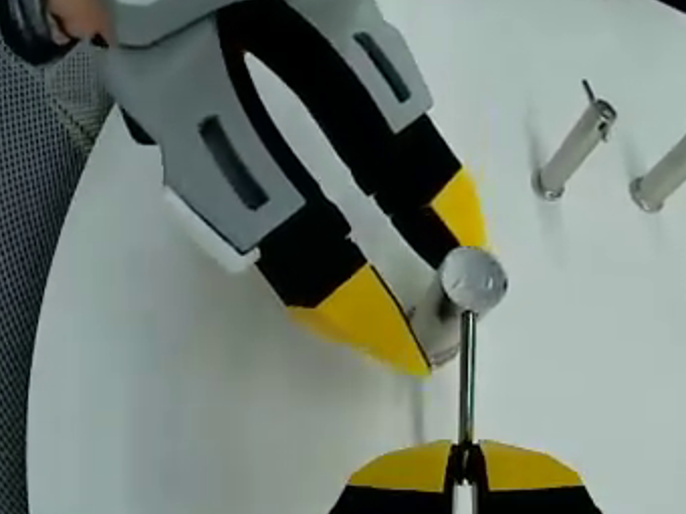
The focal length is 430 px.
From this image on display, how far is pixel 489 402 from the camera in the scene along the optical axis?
0.158 metres

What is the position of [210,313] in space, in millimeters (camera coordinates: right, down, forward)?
(-56, 23, 171)

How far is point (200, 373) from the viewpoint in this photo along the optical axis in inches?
6.29

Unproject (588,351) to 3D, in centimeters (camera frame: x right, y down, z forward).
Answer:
(10.9, 4.4, 16.7)

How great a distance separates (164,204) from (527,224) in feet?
0.582

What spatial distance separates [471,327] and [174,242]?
0.444 ft

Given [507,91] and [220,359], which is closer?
[220,359]

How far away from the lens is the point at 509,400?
158mm

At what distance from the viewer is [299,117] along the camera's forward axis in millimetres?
218

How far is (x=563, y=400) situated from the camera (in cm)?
15.8

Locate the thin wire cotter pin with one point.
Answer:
(467, 377)

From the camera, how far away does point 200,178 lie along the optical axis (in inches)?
3.85

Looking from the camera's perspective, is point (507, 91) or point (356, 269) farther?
point (507, 91)

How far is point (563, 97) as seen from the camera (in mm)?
242

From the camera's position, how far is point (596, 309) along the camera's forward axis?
6.95 inches

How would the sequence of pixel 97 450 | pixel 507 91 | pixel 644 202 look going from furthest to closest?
pixel 507 91 > pixel 644 202 > pixel 97 450

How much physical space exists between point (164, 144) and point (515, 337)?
152 mm

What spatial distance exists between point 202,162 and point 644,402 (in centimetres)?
20.4
